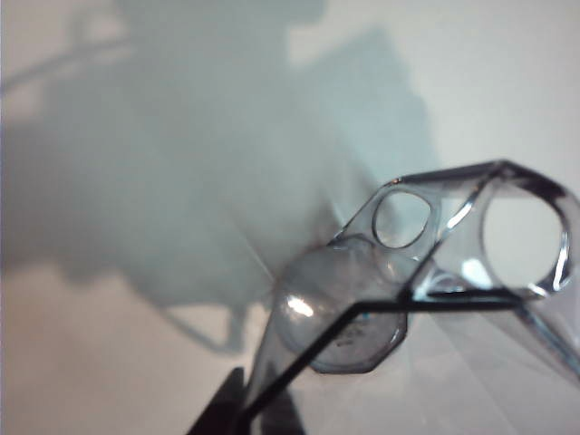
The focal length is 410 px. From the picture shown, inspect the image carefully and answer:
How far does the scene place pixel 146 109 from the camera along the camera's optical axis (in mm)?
173

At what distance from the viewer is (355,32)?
0.573 ft

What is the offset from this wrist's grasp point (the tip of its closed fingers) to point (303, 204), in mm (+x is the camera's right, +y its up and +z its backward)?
(12, 44, -87)

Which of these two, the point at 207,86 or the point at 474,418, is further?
the point at 474,418

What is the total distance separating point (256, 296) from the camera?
18.5 cm

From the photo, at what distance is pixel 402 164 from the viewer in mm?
182

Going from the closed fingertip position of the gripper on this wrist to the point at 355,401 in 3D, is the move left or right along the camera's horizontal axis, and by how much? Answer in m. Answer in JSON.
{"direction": "right", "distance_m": 0.036}

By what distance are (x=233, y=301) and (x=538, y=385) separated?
15.0cm

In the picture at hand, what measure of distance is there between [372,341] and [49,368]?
144 mm

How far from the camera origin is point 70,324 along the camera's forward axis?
181mm

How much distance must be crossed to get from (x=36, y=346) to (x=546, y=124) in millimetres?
246

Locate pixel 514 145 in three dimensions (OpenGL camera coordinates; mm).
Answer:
(97, 33, -185)

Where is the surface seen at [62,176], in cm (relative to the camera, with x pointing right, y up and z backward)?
(-9.9, 1.8, -17.4)

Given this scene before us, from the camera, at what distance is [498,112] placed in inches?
7.18

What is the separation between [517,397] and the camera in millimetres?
195

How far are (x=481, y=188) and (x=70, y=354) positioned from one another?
19.7cm

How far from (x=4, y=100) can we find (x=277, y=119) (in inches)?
4.43

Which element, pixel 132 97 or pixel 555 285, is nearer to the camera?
pixel 132 97

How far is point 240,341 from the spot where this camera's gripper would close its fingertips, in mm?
95

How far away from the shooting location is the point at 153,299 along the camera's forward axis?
182 mm

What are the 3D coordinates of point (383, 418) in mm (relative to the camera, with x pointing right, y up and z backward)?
(40, -92, -190)

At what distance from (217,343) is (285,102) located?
4.36 inches

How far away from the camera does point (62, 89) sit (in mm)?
170

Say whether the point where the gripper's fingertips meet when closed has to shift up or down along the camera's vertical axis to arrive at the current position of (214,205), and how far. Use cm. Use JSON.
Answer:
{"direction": "up", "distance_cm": 4.4}
